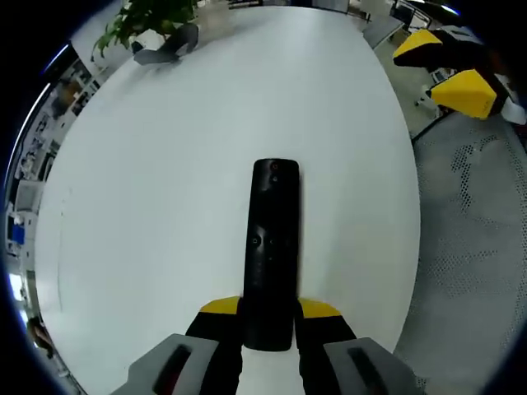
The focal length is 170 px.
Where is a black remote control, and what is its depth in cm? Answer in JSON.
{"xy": [272, 247], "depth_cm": 11.0}
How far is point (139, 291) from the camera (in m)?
0.124
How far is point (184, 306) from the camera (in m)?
0.122
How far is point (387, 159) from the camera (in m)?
0.153
